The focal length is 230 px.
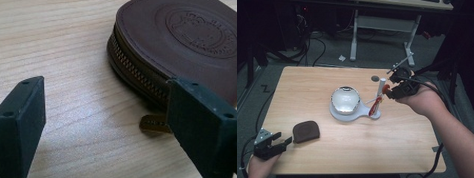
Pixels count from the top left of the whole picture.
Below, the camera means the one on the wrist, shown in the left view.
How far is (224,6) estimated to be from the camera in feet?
0.590

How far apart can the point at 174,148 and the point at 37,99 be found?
0.084 metres

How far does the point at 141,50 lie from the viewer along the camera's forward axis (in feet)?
0.403

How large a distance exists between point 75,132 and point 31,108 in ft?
0.162

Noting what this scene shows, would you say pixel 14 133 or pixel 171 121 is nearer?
pixel 14 133

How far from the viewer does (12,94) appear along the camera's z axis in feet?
0.254

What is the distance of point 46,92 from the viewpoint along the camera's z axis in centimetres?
13.1

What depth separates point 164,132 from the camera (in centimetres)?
12.7

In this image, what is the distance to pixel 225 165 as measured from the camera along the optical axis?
77 mm

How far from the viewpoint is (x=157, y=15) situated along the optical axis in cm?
14.6

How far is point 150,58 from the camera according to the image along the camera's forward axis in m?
0.121

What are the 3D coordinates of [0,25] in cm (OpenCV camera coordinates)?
(-8.3, -4.5, 15.0)

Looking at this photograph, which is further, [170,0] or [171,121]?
[170,0]

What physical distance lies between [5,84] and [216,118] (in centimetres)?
10.9

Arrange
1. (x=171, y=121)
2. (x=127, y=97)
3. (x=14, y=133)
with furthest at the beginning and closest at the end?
(x=127, y=97) → (x=171, y=121) → (x=14, y=133)

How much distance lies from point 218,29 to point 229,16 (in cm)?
2.5

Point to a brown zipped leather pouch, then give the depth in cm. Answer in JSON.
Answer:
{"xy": [194, 43], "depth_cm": 13.8}

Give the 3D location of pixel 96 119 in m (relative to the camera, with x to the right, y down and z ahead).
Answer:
(-0.013, 0.017, 0.130)
